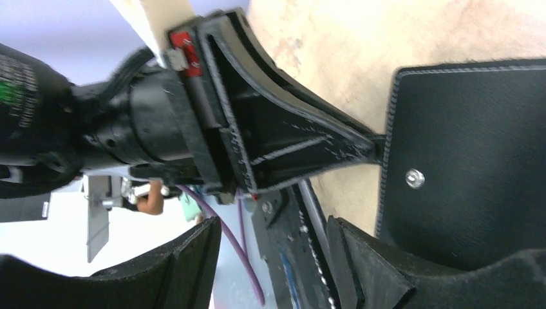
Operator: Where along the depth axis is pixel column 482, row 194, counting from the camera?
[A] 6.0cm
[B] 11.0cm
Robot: [B] 11.0cm
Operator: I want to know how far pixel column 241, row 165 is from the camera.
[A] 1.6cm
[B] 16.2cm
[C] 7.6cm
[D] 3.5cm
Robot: [B] 16.2cm
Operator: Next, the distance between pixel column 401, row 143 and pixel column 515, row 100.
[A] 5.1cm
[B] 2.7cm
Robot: [A] 5.1cm
